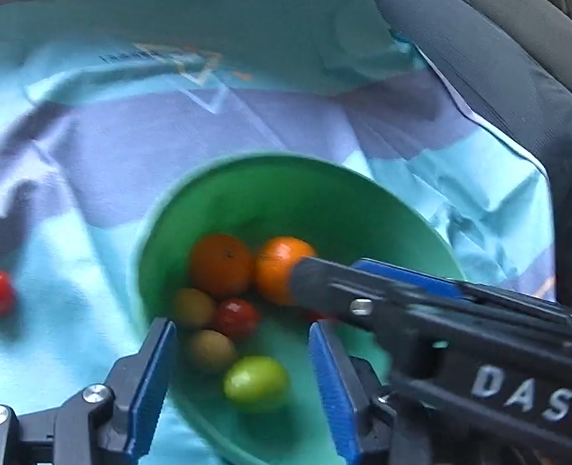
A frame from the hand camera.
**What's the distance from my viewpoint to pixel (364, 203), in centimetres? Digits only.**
24.9

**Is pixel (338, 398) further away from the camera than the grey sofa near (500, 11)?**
No.

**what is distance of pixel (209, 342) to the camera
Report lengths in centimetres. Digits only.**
18.3

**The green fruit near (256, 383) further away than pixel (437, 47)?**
No.

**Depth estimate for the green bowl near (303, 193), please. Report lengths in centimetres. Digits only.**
24.7

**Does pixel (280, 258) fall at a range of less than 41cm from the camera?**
Yes.

